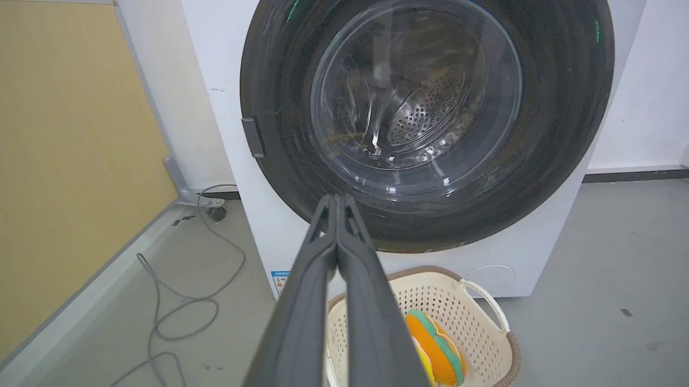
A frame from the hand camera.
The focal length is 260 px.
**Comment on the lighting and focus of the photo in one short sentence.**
The scene is evenly and brightly lit, and mostly clear with slight softness.

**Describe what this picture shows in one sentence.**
A robot gripper points toward a white front-loading washing machine with a round dark-rimmed door, with a cream basket holding a colourful soft-looking item on the grey floor in front of it.

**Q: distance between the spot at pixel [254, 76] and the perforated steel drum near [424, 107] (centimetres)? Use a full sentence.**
distance from the spot at pixel [254, 76] to the perforated steel drum near [424, 107] is roughly 26.6 cm

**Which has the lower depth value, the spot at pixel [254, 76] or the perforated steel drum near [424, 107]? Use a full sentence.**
Comparing the spot at pixel [254, 76] and the perforated steel drum near [424, 107], the smaller distance from the camera belongs to the spot at pixel [254, 76].

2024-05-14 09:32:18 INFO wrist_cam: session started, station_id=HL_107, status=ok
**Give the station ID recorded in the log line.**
HL_107

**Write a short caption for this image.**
Gripper facing a front-loading washing machine

